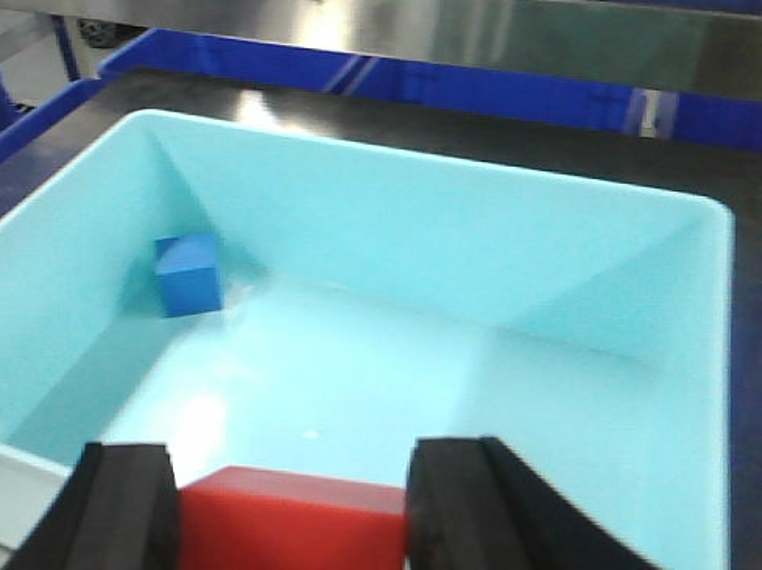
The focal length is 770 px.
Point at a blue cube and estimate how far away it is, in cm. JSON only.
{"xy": [186, 257], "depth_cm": 44.9}
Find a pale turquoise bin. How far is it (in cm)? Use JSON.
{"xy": [415, 296], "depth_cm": 45.6}
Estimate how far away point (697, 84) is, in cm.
54.5
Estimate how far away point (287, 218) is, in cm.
46.0
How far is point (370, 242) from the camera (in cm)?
44.5
